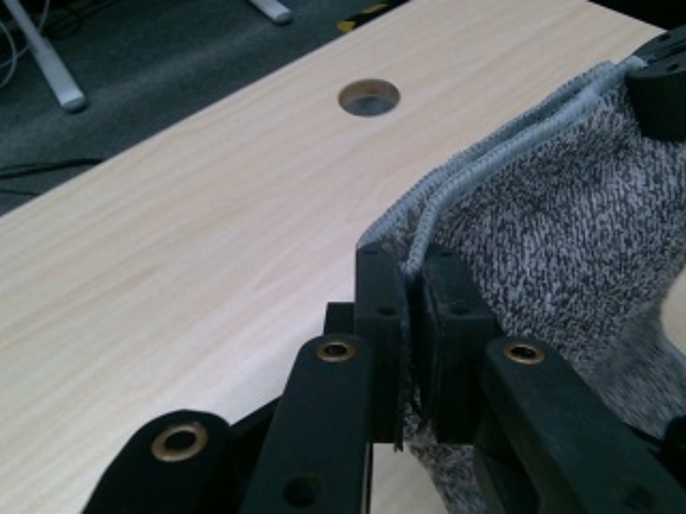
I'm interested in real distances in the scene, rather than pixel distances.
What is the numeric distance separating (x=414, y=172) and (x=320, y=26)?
1.59m

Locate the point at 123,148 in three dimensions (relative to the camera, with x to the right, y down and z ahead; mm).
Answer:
(-634, -313, 1372)

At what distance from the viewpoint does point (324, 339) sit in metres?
0.07

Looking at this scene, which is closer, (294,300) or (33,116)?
(294,300)

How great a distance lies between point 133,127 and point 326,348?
1546 mm

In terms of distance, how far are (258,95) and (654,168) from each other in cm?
33.1

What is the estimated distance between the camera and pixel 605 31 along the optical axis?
1.335ft

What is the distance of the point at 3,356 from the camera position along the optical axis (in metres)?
0.27

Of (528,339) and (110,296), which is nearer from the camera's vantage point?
(528,339)

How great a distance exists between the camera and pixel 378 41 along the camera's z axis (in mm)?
421

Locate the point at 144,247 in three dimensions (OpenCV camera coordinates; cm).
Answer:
(-12.6, -0.6, 30.3)

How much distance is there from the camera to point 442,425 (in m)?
0.08

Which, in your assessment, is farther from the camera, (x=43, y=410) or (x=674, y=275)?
(x=43, y=410)

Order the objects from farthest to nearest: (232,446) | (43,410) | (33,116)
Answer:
1. (33,116)
2. (43,410)
3. (232,446)

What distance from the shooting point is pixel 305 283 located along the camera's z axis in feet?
0.91

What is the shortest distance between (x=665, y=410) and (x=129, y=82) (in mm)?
1741

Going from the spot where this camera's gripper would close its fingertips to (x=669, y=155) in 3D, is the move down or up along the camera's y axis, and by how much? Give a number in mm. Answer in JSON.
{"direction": "up", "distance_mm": 34}

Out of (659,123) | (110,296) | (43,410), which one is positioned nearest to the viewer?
(659,123)

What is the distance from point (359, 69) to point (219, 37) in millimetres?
1518

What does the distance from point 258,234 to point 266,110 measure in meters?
0.13

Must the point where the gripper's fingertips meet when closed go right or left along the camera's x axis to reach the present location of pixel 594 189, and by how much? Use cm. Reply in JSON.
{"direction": "right", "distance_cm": 4.8}

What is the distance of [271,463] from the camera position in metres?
0.05

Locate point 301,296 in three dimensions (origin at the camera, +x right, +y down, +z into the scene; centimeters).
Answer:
(-2.4, 2.3, 27.2)

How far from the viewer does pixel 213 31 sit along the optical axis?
1.73 m

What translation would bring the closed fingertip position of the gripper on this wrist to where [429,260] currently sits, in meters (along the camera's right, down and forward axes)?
(0.003, -0.007, -0.018)

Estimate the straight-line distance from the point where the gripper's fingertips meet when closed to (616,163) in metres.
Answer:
0.06

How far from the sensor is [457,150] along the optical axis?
0.33m
